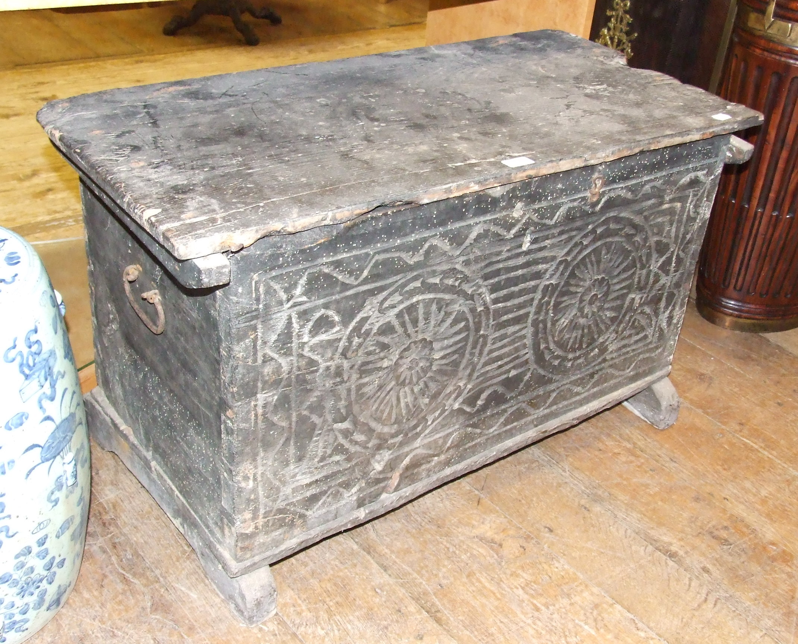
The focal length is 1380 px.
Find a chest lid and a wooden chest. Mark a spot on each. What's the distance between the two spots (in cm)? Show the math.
Chest lid: at (368, 132), depth ≈ 210.1 cm
Wooden chest: at (379, 276), depth ≈ 198.7 cm
Gap across the image ≈ 22.6 cm
Depth gap = 210.1 - 198.7 = 11.4 cm
Distance = √(gap across the image² + depth gap²) = √(22.6² + 11.4²) = 25.3 cm
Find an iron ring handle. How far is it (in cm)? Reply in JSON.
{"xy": [148, 297], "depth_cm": 202.1}
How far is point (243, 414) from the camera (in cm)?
195.4
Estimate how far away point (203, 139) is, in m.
2.042
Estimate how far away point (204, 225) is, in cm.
180.5
